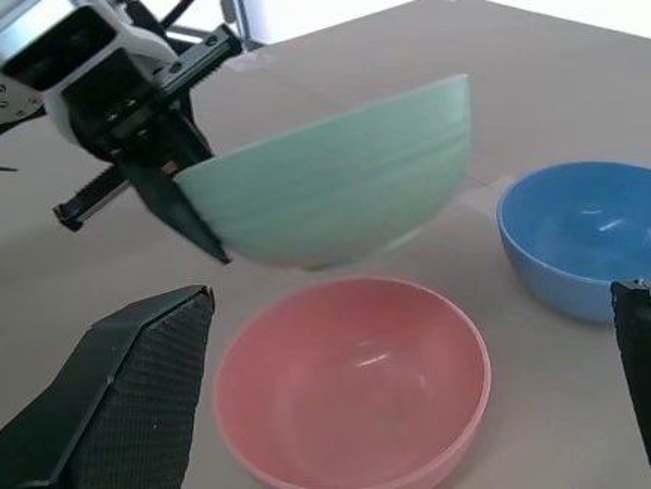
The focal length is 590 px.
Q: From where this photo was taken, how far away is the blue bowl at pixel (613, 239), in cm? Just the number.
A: 38.7
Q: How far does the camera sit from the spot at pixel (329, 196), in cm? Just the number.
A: 23.3
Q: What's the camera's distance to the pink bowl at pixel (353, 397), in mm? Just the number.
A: 314
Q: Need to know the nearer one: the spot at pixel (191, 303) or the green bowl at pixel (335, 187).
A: spot at pixel (191, 303)
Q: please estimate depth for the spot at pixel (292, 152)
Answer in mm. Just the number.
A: 224
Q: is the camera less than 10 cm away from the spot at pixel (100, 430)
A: Yes.
